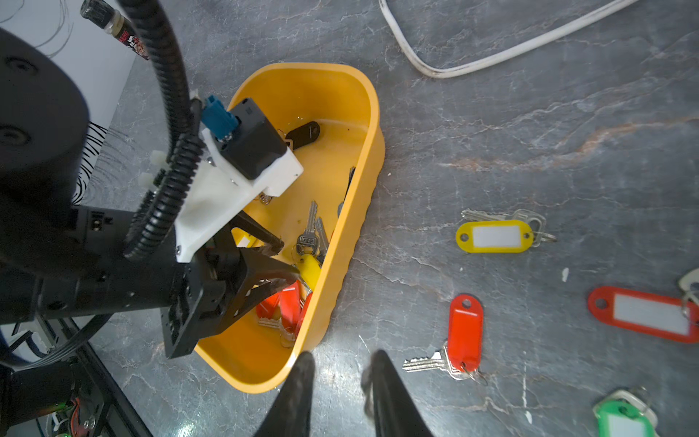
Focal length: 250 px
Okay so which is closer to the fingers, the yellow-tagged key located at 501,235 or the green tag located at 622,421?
the yellow-tagged key
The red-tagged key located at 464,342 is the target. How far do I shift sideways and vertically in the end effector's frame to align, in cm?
right by 8.7 centimetres and down by 6.6 centimetres
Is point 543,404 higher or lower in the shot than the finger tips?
lower
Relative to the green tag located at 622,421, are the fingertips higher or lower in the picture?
higher
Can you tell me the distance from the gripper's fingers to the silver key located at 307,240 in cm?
approx. 15.7 centimetres
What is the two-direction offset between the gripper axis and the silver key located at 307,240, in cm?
left by 3.8 centimetres and down by 4.1 centimetres
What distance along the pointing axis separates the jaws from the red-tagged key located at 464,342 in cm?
approx. 5.8 centimetres
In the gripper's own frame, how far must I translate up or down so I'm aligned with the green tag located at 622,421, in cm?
down by 6.9 centimetres
